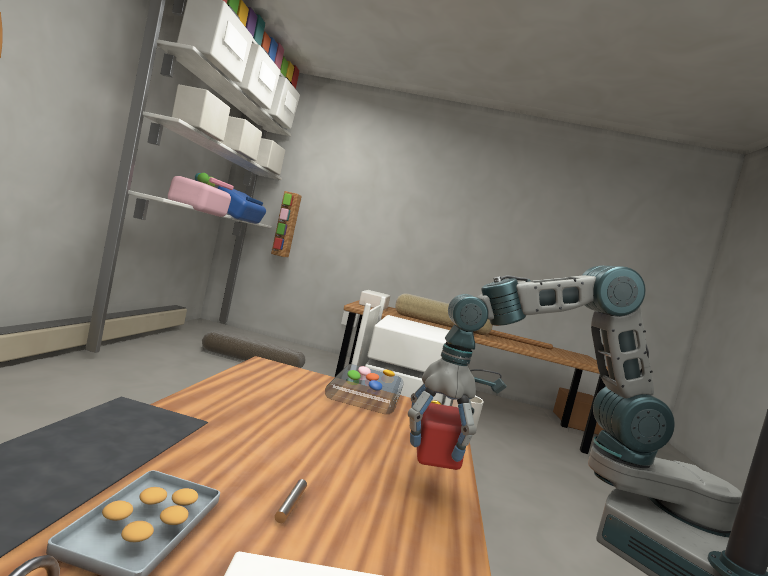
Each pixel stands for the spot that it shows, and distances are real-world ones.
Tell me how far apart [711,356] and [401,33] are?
13.341ft

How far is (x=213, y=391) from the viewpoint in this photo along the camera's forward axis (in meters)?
1.18

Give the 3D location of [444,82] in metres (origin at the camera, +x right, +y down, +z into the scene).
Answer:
(0.596, -2.023, 4.318)

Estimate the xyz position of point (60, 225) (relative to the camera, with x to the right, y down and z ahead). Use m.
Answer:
(-2.260, -0.437, 3.065)

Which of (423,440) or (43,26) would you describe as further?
(43,26)

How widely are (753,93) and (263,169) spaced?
416.6 cm

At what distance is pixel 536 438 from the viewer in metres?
3.69

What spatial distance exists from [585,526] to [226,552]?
2.43m

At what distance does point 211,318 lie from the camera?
204.62 inches

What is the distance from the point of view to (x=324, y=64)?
455.4 centimetres

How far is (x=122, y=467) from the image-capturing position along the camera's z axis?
747 mm

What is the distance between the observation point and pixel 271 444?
0.96 m

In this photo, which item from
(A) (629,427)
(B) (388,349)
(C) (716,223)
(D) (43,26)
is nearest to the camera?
(A) (629,427)

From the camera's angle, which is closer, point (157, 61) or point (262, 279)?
point (157, 61)

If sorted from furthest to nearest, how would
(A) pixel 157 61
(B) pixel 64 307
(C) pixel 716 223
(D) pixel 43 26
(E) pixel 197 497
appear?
(C) pixel 716 223, (A) pixel 157 61, (B) pixel 64 307, (D) pixel 43 26, (E) pixel 197 497

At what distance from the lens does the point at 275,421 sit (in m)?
1.08

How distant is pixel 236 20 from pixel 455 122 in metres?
2.40

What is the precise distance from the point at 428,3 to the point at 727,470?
4.35 m

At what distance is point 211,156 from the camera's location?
4659mm

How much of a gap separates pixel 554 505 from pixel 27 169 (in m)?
3.81

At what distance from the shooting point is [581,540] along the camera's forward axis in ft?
7.44

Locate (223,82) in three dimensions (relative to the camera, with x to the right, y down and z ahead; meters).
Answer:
(-1.304, -1.669, 3.563)

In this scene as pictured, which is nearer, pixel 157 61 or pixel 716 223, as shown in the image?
pixel 157 61
